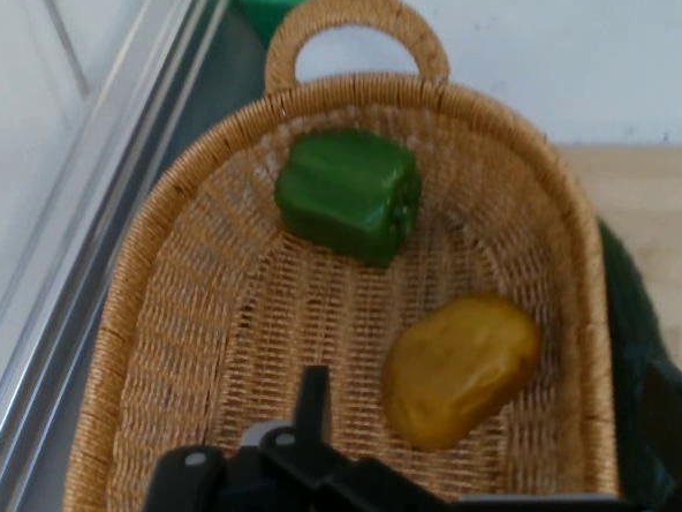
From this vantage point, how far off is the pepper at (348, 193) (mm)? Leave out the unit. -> 388
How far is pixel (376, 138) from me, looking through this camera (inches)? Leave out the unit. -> 15.7
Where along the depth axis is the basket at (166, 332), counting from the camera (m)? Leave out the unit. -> 0.420
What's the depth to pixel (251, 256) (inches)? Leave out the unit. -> 17.9
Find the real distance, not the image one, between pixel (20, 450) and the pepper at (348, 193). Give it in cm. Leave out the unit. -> 26.8
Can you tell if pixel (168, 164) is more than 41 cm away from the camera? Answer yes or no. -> Yes
